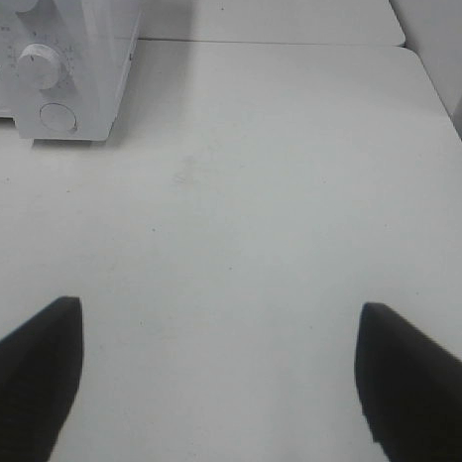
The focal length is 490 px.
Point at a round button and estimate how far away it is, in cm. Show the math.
Pixel: (57, 117)
Opposite edges: (40, 117), (75, 117)
Size in pixels = 75 − 40 = 35 px
True size ≈ 3.6 cm
Depth = focal length × true size / size in pixels = 490 × 3.6 / 35 = 50.4 cm
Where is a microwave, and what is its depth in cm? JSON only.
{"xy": [39, 56], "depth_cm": 44.0}
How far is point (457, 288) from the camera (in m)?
0.425
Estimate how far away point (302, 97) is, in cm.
61.3
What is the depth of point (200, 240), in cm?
45.3
